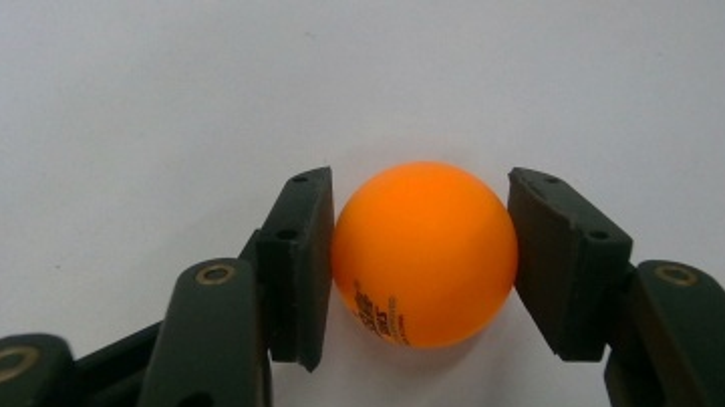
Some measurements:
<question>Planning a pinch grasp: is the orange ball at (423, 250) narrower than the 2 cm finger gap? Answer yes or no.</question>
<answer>no</answer>
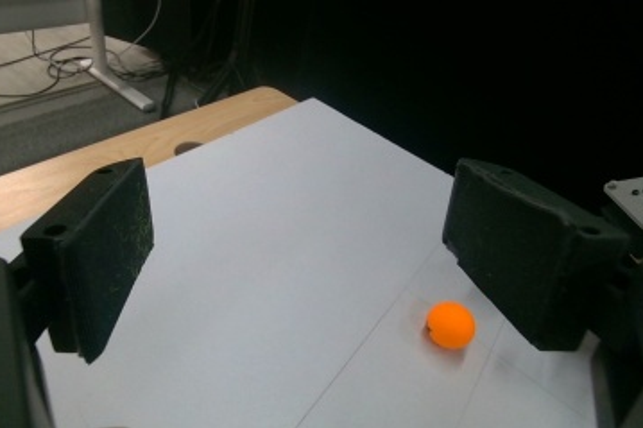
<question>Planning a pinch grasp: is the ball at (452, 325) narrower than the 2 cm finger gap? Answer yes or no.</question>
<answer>no</answer>
